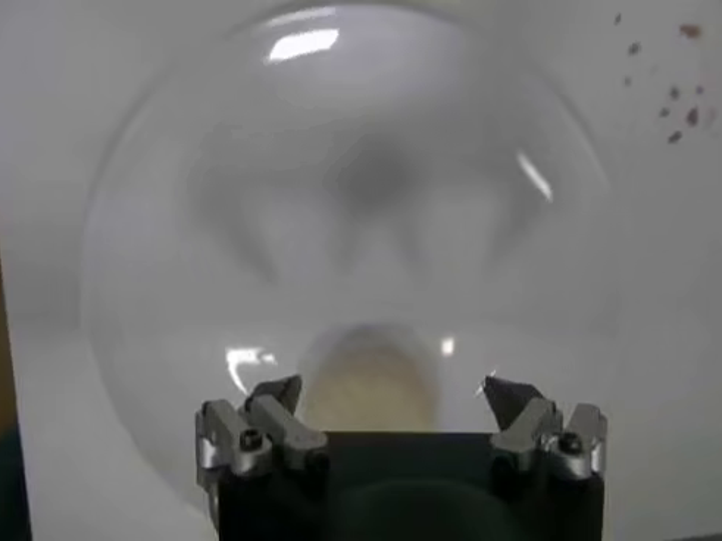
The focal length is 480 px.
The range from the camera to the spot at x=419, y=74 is 29.0 cm.
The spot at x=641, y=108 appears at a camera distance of 30.9 cm.
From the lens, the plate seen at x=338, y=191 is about 29.6 cm away.
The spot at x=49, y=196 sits 28.8 cm from the camera.
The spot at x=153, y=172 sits 27.8 cm from the camera.
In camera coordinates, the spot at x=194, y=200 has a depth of 28.6 cm.
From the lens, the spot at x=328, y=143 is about 29.3 cm away.
